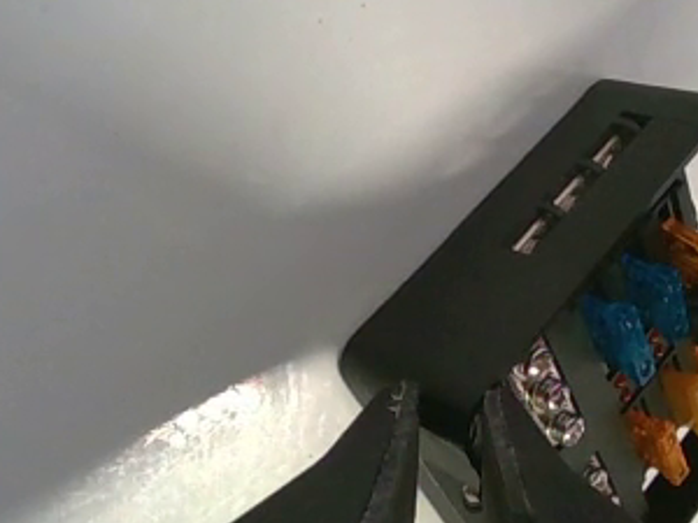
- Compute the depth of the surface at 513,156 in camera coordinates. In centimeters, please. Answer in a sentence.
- Seen from the camera, the surface at 513,156 lies at a depth of 17.7 cm.
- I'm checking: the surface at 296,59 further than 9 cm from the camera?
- Yes.
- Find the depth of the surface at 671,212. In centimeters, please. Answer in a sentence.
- The distance from the camera to the surface at 671,212 is 17.2 cm.
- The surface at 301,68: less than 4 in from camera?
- No.
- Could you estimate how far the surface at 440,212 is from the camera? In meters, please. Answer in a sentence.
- The z-distance from the camera to the surface at 440,212 is 0.169 m.
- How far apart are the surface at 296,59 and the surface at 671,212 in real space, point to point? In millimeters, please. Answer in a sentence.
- The vector from the surface at 296,59 to the surface at 671,212 has a length of 80 mm.
